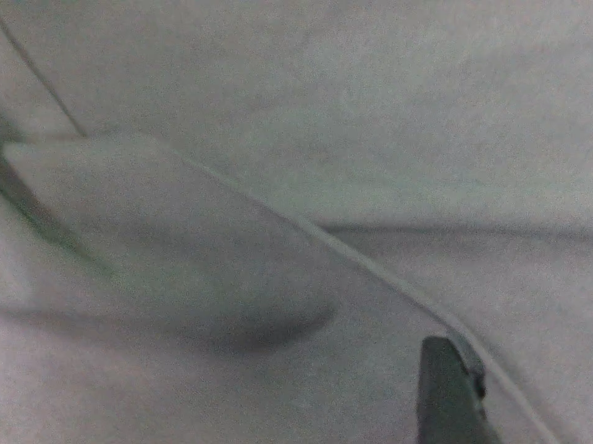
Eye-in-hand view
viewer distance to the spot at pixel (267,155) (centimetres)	21.8
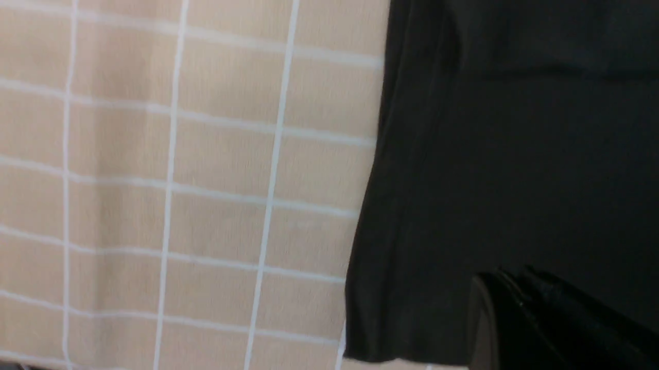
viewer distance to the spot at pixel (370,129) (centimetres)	20.9
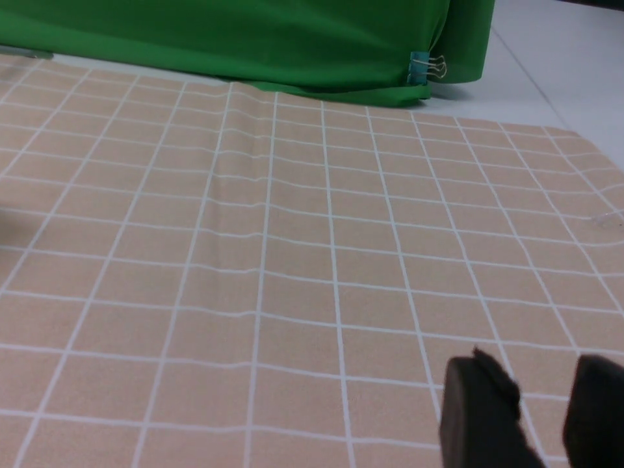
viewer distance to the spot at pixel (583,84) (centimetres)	78.2
